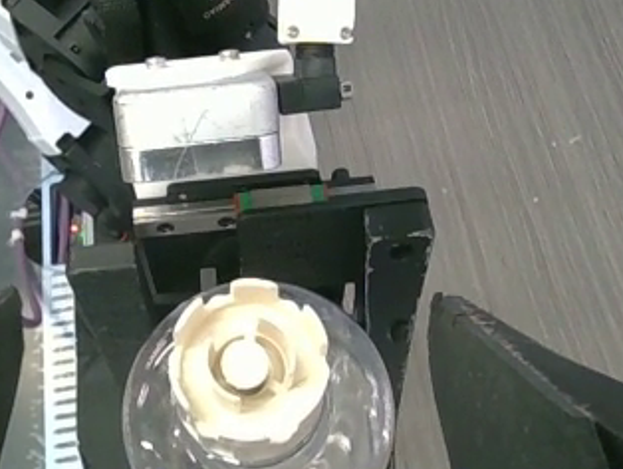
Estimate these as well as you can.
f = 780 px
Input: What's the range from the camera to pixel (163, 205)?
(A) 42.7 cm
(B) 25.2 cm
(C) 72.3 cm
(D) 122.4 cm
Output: B
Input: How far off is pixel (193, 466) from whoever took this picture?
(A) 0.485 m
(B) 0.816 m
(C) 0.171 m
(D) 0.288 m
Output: C
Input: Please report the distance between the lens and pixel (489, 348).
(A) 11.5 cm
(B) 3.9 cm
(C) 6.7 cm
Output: A
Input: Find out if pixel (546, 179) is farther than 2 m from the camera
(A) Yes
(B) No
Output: B
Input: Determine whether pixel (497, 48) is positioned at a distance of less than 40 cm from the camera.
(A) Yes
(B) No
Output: B
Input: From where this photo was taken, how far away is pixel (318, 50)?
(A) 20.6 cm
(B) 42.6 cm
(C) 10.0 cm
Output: A
